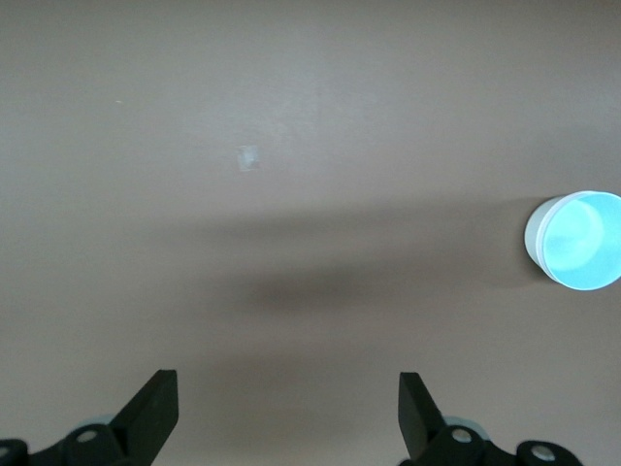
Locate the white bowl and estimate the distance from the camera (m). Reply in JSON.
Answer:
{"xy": [533, 237], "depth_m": 0.467}

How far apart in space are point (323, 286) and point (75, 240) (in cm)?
31.9

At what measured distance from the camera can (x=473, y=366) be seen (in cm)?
53.0

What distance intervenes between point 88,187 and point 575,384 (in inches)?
28.31

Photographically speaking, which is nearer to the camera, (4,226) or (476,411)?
(4,226)

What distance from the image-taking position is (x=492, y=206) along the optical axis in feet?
1.58

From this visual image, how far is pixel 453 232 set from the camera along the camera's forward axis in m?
0.49

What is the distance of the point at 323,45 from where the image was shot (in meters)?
0.43

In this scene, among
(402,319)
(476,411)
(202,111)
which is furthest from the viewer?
(476,411)

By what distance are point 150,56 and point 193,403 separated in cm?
44.7

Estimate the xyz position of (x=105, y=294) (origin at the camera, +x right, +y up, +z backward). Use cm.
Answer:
(-27.0, -7.4, -48.4)

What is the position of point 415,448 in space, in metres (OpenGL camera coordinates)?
(0.033, -0.069, -0.122)

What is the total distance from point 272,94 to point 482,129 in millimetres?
260

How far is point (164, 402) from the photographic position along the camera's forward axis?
0.14 meters

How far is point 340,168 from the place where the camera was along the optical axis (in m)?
0.46

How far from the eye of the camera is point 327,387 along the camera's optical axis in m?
0.52

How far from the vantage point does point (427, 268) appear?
0.50m
